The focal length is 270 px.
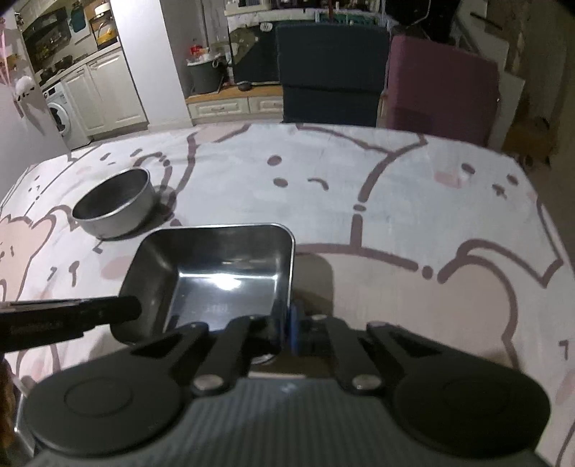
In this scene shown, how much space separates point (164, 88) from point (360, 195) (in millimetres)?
2112

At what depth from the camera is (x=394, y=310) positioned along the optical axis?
0.21 m

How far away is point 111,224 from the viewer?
256 millimetres

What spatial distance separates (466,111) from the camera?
132.5 centimetres

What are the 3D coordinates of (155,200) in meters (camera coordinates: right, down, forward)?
(-0.159, -0.052, 0.292)

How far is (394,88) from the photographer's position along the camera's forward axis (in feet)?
4.40

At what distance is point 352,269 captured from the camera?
23.5 cm

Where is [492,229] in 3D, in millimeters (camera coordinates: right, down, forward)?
(241, -17, 247)

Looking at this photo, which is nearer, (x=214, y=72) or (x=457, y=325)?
(x=457, y=325)

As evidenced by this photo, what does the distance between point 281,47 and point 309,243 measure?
84.4cm

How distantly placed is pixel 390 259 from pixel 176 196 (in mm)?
258

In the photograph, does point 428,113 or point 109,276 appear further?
point 428,113

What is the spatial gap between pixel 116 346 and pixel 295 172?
27.8cm

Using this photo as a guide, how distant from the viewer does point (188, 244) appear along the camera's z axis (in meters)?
0.21

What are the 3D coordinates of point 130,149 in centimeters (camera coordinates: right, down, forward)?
(-28.6, -17.2, 40.6)

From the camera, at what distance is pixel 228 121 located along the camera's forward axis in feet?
6.32

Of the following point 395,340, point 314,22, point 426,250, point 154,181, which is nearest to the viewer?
point 395,340

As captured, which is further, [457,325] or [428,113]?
[428,113]

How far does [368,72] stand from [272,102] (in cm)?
116.5

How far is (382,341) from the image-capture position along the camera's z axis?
0.07 meters

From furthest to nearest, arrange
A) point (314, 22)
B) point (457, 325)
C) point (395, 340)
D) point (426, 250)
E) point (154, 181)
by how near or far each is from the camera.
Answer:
point (314, 22) → point (154, 181) → point (426, 250) → point (457, 325) → point (395, 340)

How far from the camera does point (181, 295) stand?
21.1 centimetres

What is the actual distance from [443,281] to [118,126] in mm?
2792
